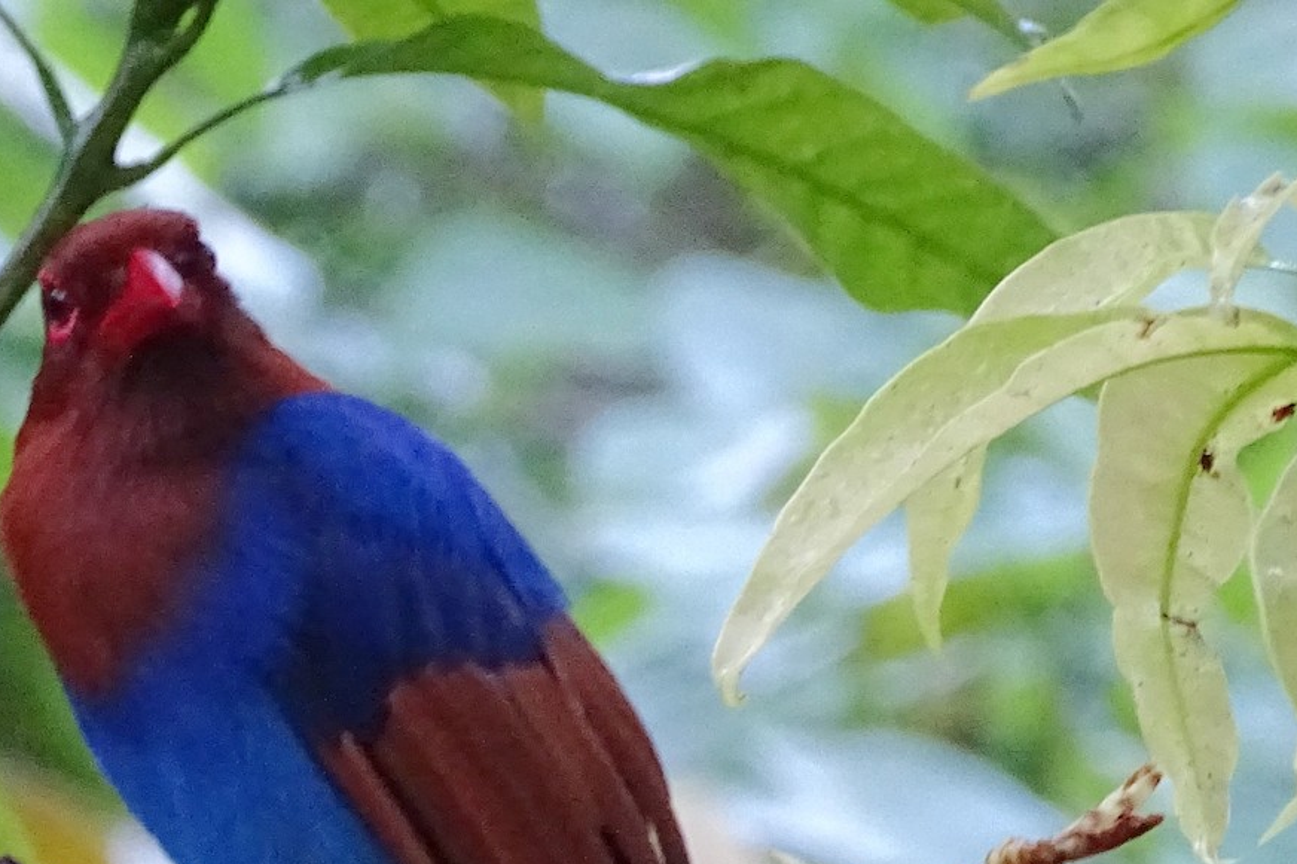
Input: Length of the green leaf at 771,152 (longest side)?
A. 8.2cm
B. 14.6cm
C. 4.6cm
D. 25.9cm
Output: B. 14.6cm
